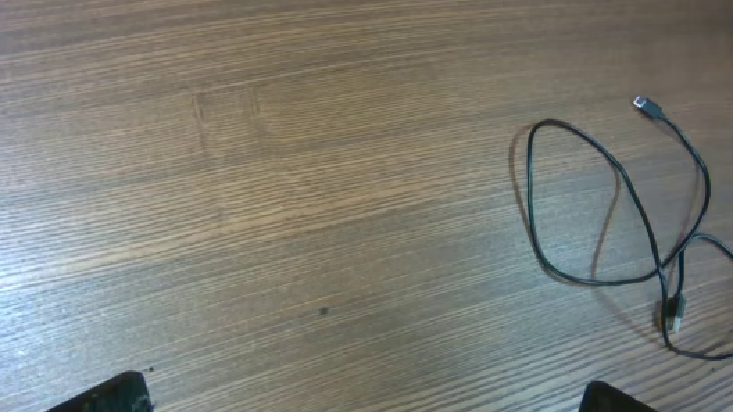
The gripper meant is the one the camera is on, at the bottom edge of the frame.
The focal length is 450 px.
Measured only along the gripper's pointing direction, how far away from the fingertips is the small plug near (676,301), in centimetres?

About 23.8 centimetres.

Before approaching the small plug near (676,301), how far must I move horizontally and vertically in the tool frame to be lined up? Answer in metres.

Right 0.253 metres, then down 0.134 metres.

